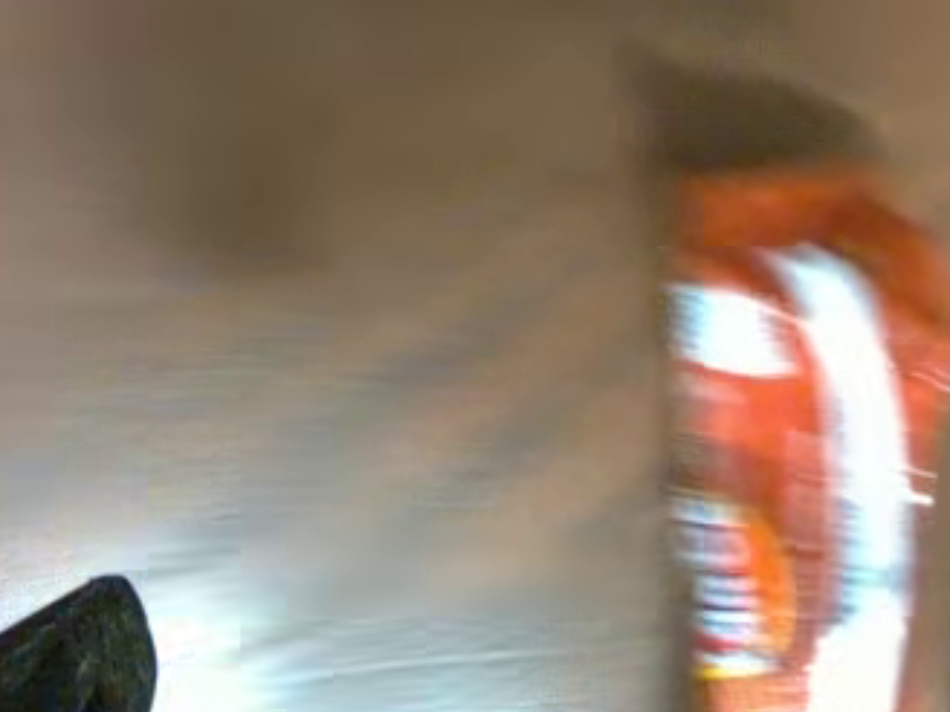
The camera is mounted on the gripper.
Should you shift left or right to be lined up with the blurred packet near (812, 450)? right
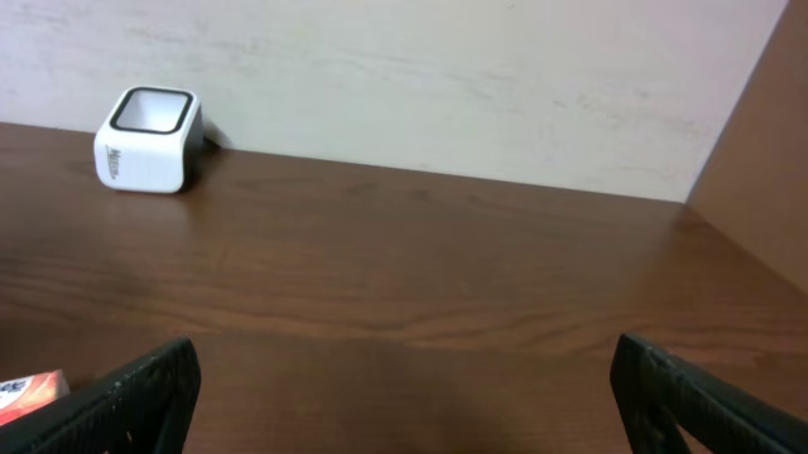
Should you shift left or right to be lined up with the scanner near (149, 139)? left
